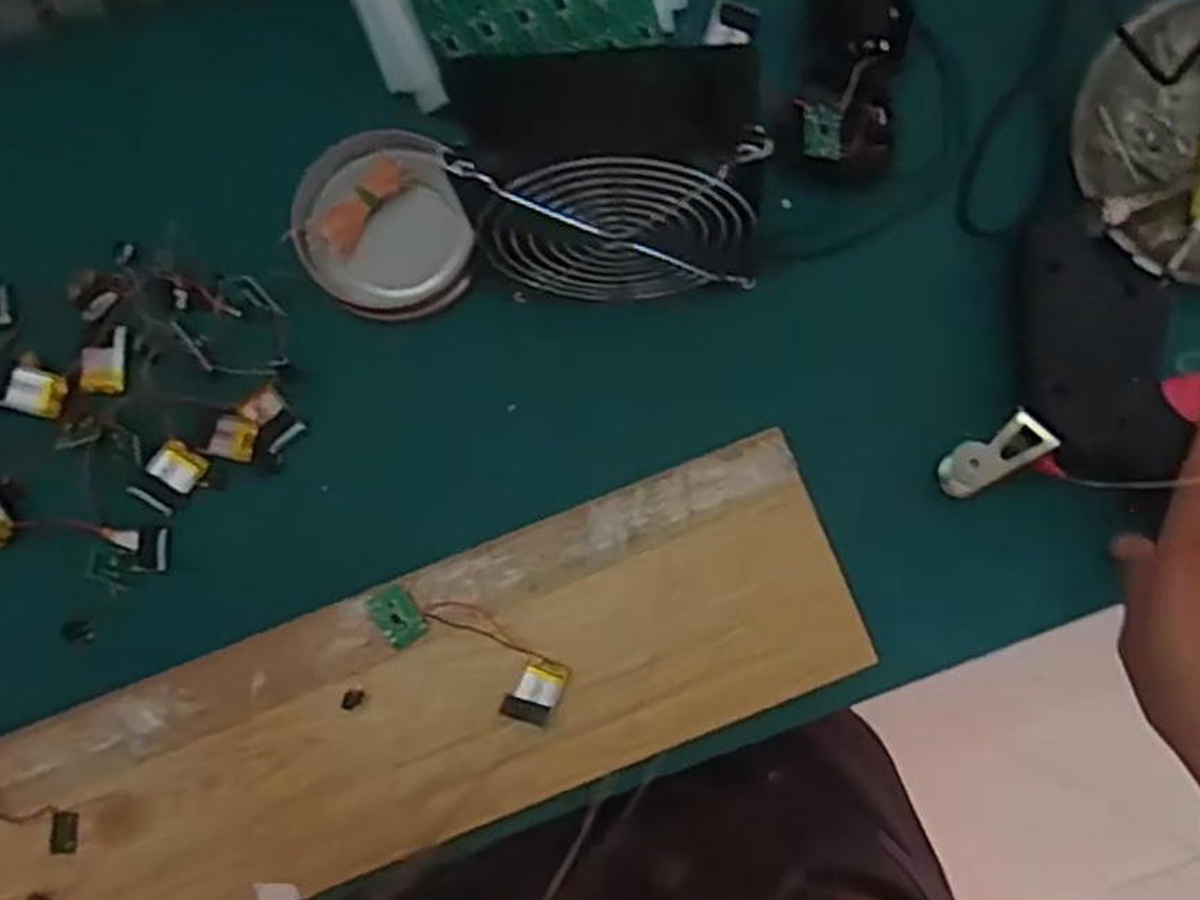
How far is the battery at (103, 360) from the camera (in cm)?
45.0
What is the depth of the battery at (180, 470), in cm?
44.1
